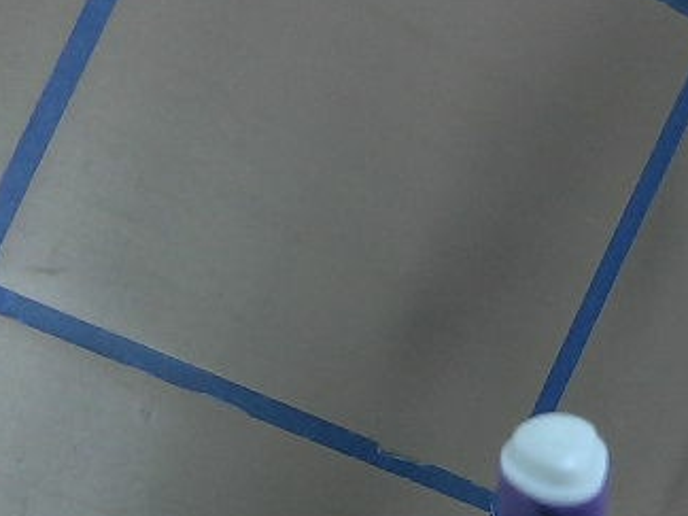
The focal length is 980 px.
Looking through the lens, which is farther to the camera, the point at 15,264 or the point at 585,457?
the point at 15,264

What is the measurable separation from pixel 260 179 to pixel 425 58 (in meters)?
0.087

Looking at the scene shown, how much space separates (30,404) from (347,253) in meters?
0.139

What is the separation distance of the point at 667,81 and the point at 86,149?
0.820 feet

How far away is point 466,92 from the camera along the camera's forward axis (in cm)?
42.0

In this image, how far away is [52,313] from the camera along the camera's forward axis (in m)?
0.410

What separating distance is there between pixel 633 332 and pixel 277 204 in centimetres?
16.9

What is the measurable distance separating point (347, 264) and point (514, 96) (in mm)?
103

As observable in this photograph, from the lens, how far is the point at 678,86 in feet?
1.407

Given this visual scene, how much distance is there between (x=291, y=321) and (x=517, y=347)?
9.9 centimetres

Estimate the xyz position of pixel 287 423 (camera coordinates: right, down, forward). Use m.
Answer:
(-0.023, 0.070, 0.423)

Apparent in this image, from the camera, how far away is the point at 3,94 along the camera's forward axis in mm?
402

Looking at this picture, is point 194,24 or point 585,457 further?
point 194,24

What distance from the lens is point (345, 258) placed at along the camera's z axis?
1.378 ft

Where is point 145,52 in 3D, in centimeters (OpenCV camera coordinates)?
(-7.8, -8.2, 40.6)

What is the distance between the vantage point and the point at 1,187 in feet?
1.328

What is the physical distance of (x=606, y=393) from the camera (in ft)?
1.432

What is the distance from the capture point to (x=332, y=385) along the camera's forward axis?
424 millimetres

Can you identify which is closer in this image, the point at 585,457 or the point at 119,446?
the point at 585,457

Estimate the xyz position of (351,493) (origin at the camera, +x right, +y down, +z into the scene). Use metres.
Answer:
(0.004, 0.101, 0.428)

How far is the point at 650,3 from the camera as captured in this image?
425 millimetres
